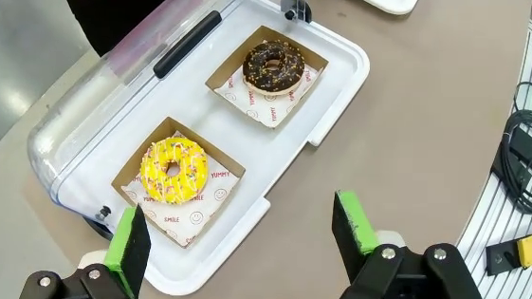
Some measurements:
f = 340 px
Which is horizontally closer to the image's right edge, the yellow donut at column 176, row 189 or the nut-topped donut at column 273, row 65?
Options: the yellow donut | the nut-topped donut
the nut-topped donut
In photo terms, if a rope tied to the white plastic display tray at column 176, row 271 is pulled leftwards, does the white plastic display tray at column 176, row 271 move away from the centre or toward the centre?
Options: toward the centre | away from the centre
away from the centre
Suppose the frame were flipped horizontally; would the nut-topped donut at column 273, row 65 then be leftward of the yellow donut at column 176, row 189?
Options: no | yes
yes
